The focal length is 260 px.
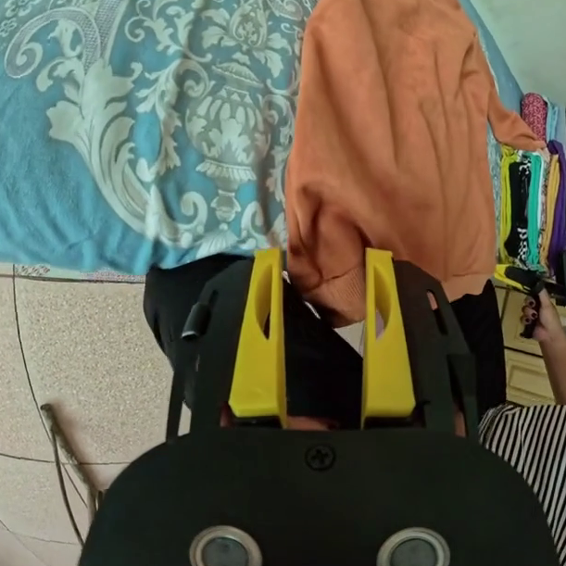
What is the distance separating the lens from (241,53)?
0.578 ft

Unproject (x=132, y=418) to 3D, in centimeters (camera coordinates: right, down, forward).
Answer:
(-50.4, 44.4, 72.5)

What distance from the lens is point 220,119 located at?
0.594 feet

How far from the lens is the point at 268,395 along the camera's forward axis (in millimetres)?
69

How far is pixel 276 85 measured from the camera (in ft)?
0.66

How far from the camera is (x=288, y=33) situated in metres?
0.19

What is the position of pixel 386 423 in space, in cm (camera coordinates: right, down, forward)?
(2.7, 3.9, 6.2)

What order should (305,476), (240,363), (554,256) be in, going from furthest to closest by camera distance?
(554,256)
(240,363)
(305,476)

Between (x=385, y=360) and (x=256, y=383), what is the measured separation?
38mm

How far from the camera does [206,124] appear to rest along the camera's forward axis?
176 mm

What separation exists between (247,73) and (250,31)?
52 mm

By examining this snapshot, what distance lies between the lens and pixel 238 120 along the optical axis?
0.616ft

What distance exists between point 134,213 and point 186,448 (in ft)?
0.54

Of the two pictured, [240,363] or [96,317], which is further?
[96,317]

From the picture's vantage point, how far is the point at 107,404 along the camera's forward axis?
0.68 metres

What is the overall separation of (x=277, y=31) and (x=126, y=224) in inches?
9.16

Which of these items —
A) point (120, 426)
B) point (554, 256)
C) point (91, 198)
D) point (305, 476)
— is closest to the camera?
point (305, 476)

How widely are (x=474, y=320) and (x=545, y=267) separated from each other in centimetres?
35.6

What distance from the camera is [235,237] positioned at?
0.668ft

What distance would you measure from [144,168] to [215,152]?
56 mm

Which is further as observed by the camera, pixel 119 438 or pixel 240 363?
pixel 119 438

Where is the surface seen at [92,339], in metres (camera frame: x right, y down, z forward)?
(-0.542, 0.166, 0.628)

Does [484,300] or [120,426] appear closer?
[484,300]
